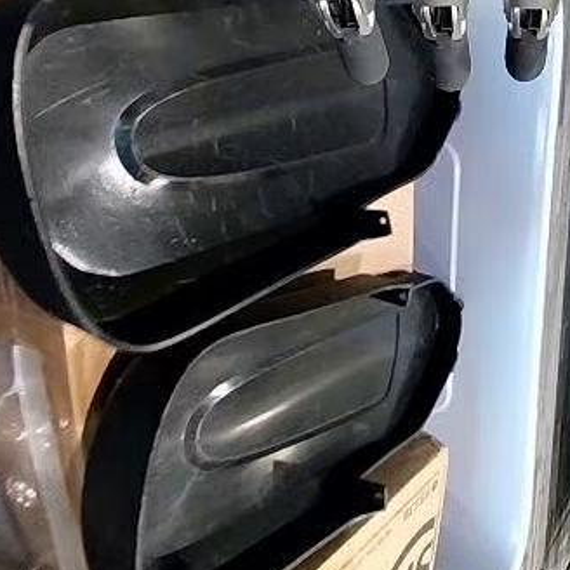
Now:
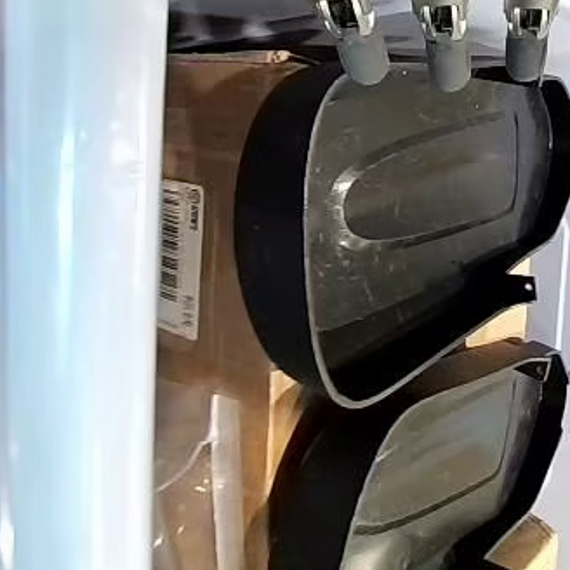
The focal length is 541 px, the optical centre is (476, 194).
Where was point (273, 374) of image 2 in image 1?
[62, 322]
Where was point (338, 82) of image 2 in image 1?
[63, 1]
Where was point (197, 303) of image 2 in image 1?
out of view
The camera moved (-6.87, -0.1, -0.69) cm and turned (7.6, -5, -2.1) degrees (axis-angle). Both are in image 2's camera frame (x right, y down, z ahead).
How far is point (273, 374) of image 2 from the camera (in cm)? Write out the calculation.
In image 1: (62, 322)
Lens distortion: small
With the camera's turn undone = (62, 322) rotated by (-7.6, 5, 2.1) degrees = (113, 376)
Shift in x = 113 − 273 = -160 px
Pixels from centre = 113 − 476 = -363 px
Depth = (focal length × move right − pixels from centre × move ahead) / shift = (541 × (-6.87) − (-363) × (-0.69)) / (-160) = (-3716.67 − 250.47) / (-160) = -3967.14 / (-160) = 24.8 cm
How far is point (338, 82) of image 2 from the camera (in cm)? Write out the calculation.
In image 1: (63, 1)
Lens distortion: small
With the camera's turn undone = (63, 1) rotated by (-7.6, 5, 2.1) degrees = (152, 75)
Shift in x = 152 − 338 = -186 px
Pixels from centre = 152 − 476 = -324 px
Depth = (focal length × move right − pixels from centre × move ahead) / shift = (541 × (-6.87) − (-324) × (-0.69)) / (-186) = (-3716.67 − 223.56) / (-186) = -3940.23 / (-186) = 21.2 cm
